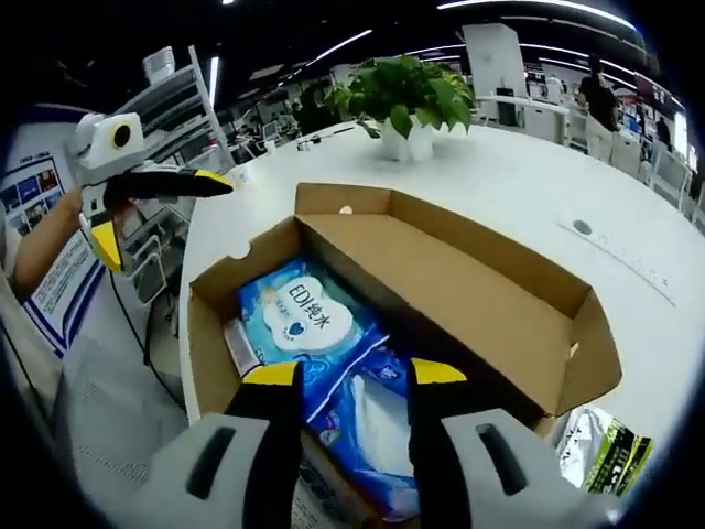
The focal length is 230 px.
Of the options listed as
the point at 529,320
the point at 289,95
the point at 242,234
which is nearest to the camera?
the point at 529,320

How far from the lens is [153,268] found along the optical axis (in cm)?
116.7

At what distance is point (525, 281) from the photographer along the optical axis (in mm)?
190

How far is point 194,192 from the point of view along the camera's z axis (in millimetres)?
190

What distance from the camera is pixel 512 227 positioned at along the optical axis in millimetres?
283

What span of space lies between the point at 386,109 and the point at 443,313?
1.594 feet

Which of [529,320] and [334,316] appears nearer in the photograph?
[529,320]

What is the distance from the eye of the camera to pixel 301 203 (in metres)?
0.262

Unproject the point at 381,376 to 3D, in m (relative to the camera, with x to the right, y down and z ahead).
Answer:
(0.018, 0.077, 0.140)

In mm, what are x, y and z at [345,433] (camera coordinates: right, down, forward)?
(-5, 104, 111)

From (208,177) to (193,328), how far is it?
0.148m

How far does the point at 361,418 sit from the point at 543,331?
143 mm

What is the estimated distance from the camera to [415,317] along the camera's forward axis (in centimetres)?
13.3

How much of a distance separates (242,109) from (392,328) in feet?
22.442

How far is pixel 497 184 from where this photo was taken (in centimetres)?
38.0

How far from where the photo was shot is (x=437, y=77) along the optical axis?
15.11 inches

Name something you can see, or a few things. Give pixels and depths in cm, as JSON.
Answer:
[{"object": "open shoe box", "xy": [474, 298], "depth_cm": 15.5}, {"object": "blue wipes pack", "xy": [303, 320], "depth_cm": 20.4}, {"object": "lid", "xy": [540, 331], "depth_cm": 12.4}]

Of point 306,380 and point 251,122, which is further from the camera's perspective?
point 251,122
